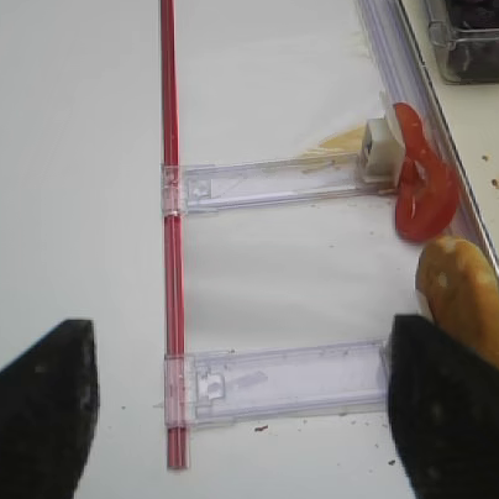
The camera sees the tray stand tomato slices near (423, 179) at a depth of 37.7 cm.
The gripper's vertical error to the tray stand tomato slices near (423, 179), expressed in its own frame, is 4.4 cm down.
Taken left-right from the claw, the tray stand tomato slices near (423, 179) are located 11.5 cm right.
